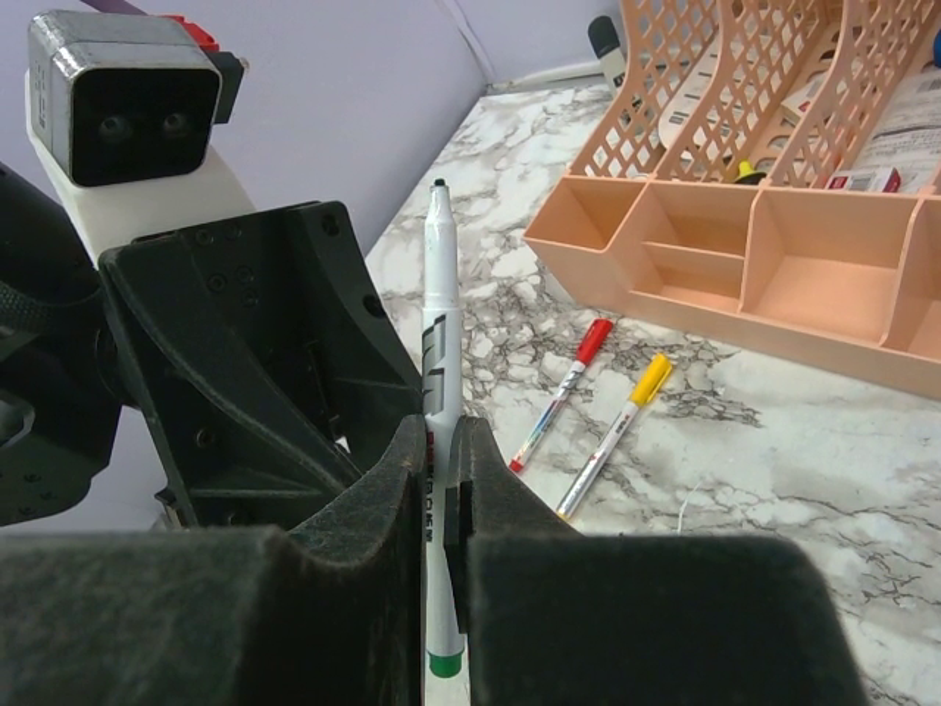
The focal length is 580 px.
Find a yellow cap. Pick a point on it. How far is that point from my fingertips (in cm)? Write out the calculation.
Where the fingertips would meet: at (446, 426), depth ≈ 14.9 cm
Yellow cap: at (655, 375), depth ≈ 40.8 cm
Ahead = object depth − fingertip depth = 40.8 − 14.9 = 25.9 cm
Right of the fingertips ≈ 13.5 cm
Down from the fingertips ≈ -0.4 cm
Straight-line distance = √(ahead² + right² + down²) = √(25.9² + 13.5² + (-0.4)²) = 29.2 cm
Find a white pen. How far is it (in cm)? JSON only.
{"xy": [443, 393], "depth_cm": 14.1}
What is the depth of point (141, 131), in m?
0.167
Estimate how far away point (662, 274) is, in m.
0.429
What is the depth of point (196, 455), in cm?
17.7
